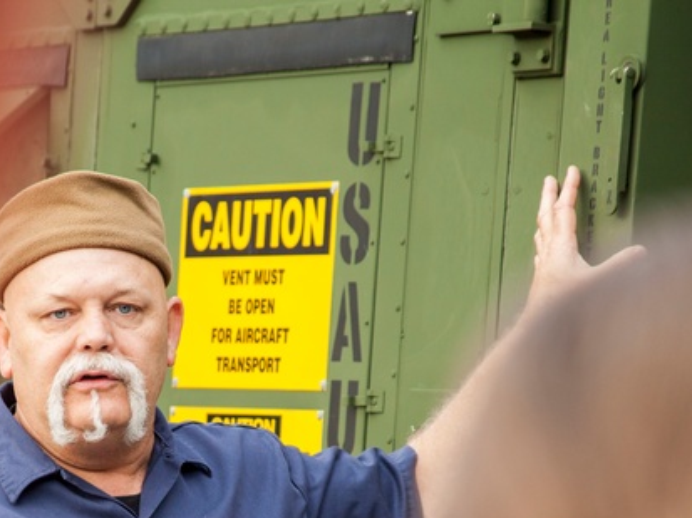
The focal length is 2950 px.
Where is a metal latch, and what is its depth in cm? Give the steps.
Location: (624, 124)
Edge pixels: (610, 212), (625, 59)
Size in pixels = √((625 - 610)² + (212 - 59)²) = 154 px
Actual size ≈ 20.3 cm
Depth = focal length · actual size / size in pixels = 2950 · 20.3 / 154 = 388.9 cm
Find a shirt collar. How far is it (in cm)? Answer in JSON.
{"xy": [36, 460], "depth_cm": 320.3}
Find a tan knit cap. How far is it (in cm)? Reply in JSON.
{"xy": [77, 223], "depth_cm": 332.5}
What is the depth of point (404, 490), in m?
3.410
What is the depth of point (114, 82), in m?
4.634
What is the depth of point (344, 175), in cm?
428.1
